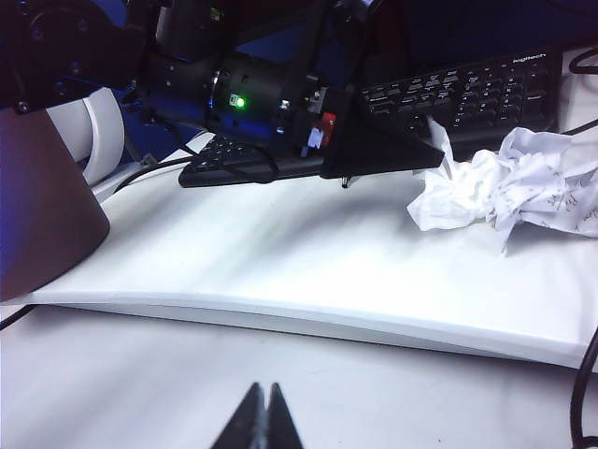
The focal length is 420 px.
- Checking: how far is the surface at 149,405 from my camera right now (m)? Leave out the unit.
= 0.327
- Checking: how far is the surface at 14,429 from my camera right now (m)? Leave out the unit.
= 0.358
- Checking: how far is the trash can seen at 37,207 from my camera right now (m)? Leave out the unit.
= 0.435
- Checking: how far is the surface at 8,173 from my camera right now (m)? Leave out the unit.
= 0.409
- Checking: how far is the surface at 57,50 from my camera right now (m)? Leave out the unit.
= 0.235
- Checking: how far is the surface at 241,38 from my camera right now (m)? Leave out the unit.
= 0.520
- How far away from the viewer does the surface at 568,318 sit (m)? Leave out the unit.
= 0.201
